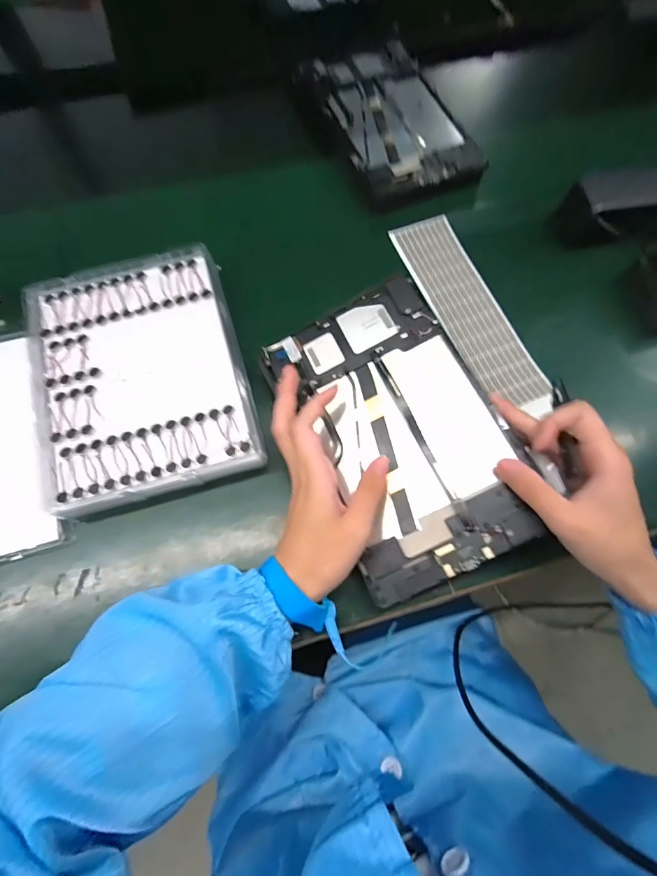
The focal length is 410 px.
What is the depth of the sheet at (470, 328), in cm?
41.1
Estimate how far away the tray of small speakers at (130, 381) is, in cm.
35.9
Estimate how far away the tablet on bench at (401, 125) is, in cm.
48.7
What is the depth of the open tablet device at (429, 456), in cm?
32.6
